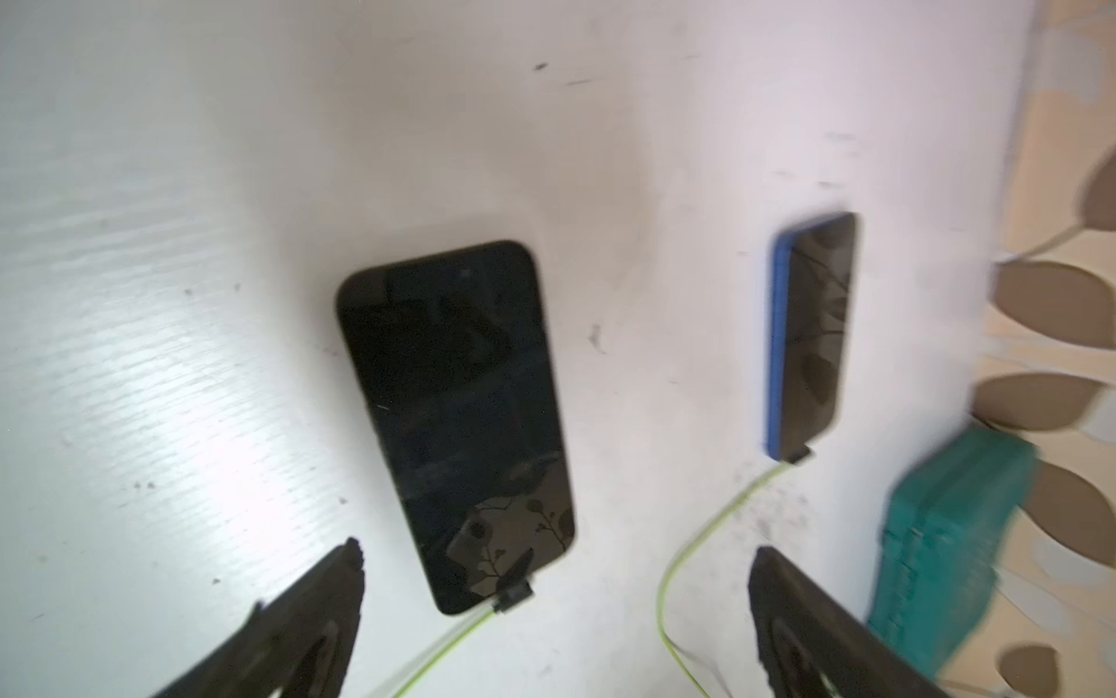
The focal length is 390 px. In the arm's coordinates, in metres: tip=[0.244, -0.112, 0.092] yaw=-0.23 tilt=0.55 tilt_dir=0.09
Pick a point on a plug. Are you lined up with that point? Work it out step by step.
Plug: at (512, 594)
Going straight down, the gripper lands at: (465, 433)
Gap right in the image ≈ 0.016 m
Gap up in the image ≈ -0.086 m
Image right, in the arm's axes = (cos(yaw), sin(yaw)) = (cos(-0.23), sin(-0.23)) = (0.974, -0.228)
Image up, in the arm's axes = (-sin(yaw), cos(yaw)) = (0.228, 0.974)
Move = gap right × image right + gap up × image up = 0.016 × (0.974, -0.228) + (-0.086) × (0.228, 0.974) = (-0.004, -0.087) m
New position = tip + move = (0.244, -0.112) + (-0.004, -0.087) = (0.240, -0.199) m
Distance to move = √((-0.004)² + (-0.087)²) = 0.087 m
Lined up (within 0.02 m)? 0.087 ≥ 0.02, so no
